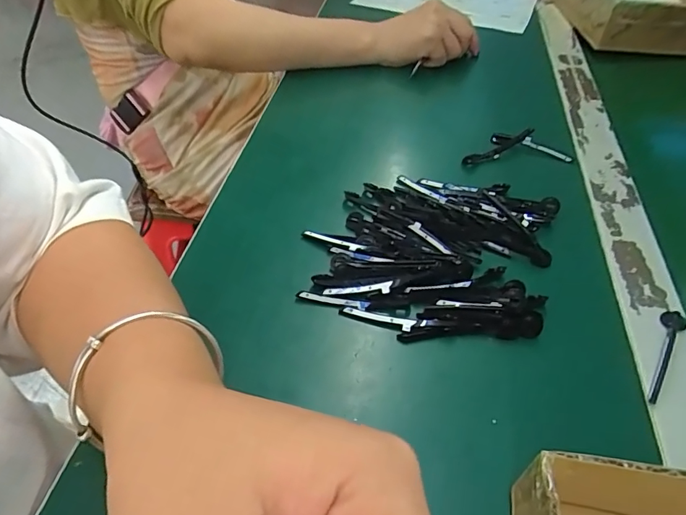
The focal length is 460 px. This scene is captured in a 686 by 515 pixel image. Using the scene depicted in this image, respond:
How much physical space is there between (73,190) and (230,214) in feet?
0.423

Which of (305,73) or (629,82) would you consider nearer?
(305,73)

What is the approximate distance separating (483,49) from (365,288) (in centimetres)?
39.0

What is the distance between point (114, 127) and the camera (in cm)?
74.4

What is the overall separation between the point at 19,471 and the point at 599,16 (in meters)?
0.685

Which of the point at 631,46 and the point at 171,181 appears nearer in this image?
the point at 631,46

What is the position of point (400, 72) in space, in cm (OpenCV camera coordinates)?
(6.4, -20.7, 52.3)

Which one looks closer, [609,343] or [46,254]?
[46,254]

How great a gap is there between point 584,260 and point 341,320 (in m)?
0.180

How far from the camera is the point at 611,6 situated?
535 mm

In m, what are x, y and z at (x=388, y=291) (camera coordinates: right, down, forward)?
(0.030, 0.022, 0.305)

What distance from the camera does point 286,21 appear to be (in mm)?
478

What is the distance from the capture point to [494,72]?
0.524 m

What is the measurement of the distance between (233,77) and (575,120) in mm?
474

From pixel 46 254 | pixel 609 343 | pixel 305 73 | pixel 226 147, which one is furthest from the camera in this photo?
pixel 226 147

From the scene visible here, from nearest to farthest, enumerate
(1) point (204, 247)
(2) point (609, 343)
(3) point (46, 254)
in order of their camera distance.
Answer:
(3) point (46, 254), (2) point (609, 343), (1) point (204, 247)

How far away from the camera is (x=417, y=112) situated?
480mm

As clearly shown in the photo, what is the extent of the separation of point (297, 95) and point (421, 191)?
195mm

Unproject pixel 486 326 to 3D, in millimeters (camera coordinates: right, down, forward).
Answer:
(89, 43, 289)

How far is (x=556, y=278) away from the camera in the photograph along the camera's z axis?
31.9cm

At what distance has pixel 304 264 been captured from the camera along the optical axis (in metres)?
0.325

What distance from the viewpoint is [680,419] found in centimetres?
25.8

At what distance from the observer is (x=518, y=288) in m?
0.300
